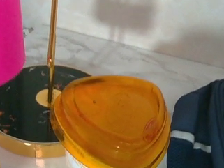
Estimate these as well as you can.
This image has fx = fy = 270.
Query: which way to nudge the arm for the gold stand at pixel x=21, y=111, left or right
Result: left
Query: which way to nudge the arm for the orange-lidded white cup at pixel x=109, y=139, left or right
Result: left
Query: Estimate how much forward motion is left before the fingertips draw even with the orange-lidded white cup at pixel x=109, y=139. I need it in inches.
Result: 3.1 inches
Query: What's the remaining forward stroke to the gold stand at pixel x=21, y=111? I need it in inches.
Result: 7.2 inches
